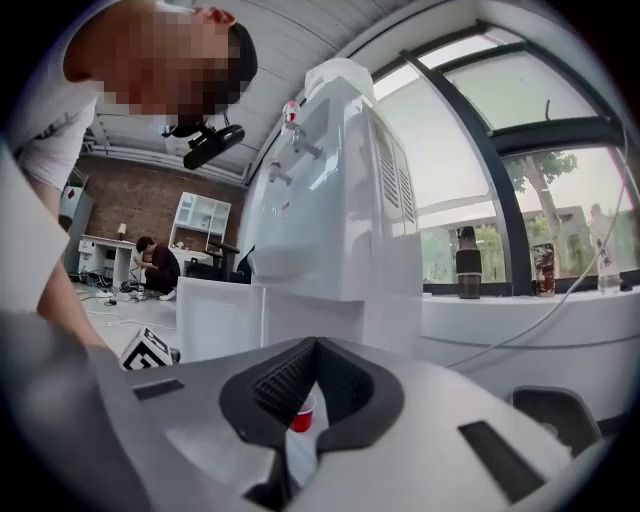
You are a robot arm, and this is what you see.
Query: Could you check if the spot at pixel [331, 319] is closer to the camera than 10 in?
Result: yep
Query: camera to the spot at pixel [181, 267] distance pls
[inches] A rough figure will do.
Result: 77 in
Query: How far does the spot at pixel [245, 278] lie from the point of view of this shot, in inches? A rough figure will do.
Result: 46 in
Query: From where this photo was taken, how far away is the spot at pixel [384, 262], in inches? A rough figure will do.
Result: 7 in
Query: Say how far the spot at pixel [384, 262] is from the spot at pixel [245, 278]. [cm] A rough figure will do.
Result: 122 cm
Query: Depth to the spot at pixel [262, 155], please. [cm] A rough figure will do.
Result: 245 cm
